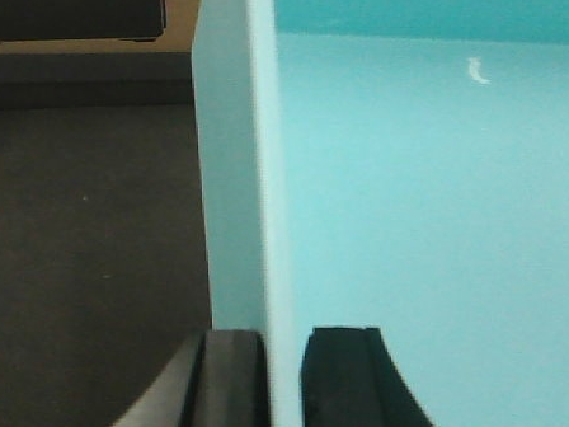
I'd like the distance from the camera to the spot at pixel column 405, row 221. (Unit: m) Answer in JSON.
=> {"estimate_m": 0.223}
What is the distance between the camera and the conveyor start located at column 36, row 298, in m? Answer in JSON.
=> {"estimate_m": 0.595}
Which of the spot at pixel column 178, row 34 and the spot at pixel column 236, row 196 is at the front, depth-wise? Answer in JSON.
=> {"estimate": "spot at pixel column 236, row 196"}
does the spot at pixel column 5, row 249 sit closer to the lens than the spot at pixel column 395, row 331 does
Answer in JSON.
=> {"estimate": false}
